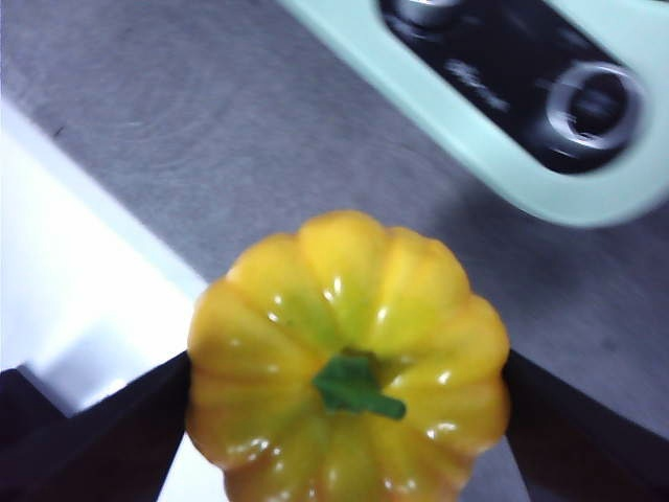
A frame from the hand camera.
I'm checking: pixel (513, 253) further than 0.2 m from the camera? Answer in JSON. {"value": true}
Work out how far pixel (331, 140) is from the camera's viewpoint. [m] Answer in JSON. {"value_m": 0.271}
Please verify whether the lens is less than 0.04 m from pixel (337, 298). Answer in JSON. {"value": false}
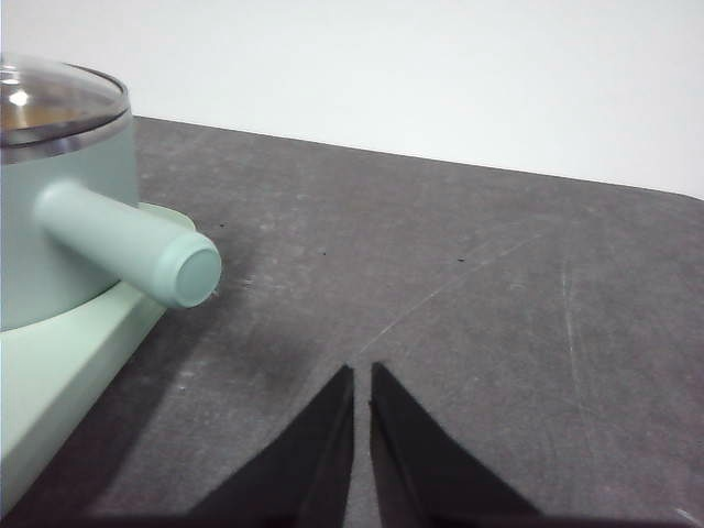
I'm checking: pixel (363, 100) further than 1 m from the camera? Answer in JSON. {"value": false}
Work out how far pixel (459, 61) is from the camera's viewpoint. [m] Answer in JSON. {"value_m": 0.645}
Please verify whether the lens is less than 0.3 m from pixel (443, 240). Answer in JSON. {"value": false}
